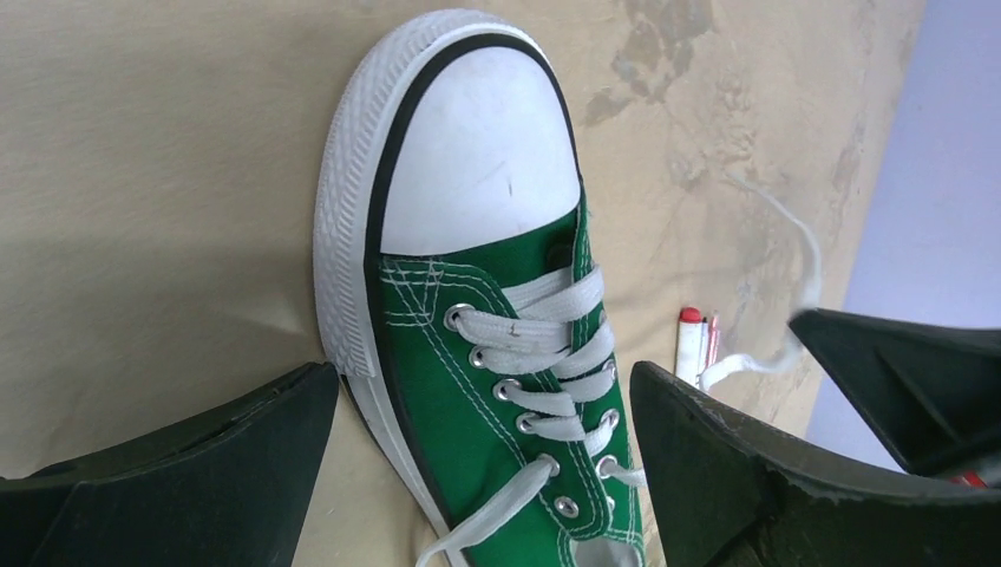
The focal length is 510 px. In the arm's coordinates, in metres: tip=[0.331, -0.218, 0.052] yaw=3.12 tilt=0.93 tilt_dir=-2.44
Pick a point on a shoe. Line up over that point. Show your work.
Shoe: pixel (468, 333)
Going straight down, the gripper lands at: (479, 373)
Offset right in the image: about -0.004 m
Offset up in the image: about 0.013 m
Image right, in the arm's axes = (cos(yaw), sin(yaw)) = (cos(3.12), sin(3.12)) = (-1.000, 0.022)
Image up, in the arm's axes = (-sin(yaw), cos(yaw)) = (-0.022, -1.000)
Move = offset right * image right + offset up * image up = -0.004 * (-1.000, 0.022) + 0.013 * (-0.022, -1.000) = (0.004, -0.013) m
Goal = tip + move = (0.331, -0.218) + (0.004, -0.013) = (0.335, -0.231) m
Length of the move = sqrt(0.004^2 + (-0.013)^2) = 0.014 m
Already lined up (within 0.02 m)? 0.014 < 0.02, so yes
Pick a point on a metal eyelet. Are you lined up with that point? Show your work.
Metal eyelet: pixel (568, 508)
Going straight down, the gripper lands at: (479, 373)
Offset right in the image: about 0.029 m
Offset up in the image: about -0.056 m
Image right, in the arm's axes = (cos(yaw), sin(yaw)) = (cos(3.12), sin(3.12)) = (-1.000, 0.022)
Image up, in the arm's axes = (-sin(yaw), cos(yaw)) = (-0.022, -1.000)
Move = offset right * image right + offset up * image up = 0.029 * (-1.000, 0.022) + (-0.056) * (-0.022, -1.000) = (-0.028, 0.057) m
Goal = tip + move = (0.331, -0.218) + (-0.028, 0.057) = (0.303, -0.161) m
Length of the move = sqrt((-0.028)^2 + 0.057^2) = 0.064 m
Lined up (within 0.02 m)? 0.064 >= 0.02, so no
